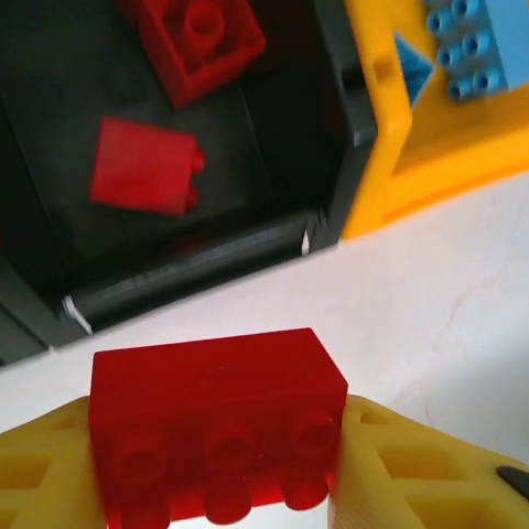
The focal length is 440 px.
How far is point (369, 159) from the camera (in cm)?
13.6
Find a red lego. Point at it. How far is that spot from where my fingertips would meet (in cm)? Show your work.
Where the fingertips would meet: pixel (218, 425), depth ≈ 9.4 cm
Red lego: pixel (216, 429), depth ≈ 7.6 cm
Forward = object depth - fingertip depth = 7.6 - 9.4 = -1.8 cm
Right of the fingertips ≈ -0.1 cm
Down from the fingertips ≈ -0.6 cm
Straight-line distance = √(forward² + right² + down²) = √((-1.8)² + (-0.1)² + (-0.6)²) = 1.9 cm
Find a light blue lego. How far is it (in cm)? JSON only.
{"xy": [417, 68], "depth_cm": 18.6}
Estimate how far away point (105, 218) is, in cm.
18.8
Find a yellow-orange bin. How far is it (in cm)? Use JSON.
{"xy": [442, 148], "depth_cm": 17.6}
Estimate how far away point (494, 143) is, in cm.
17.2
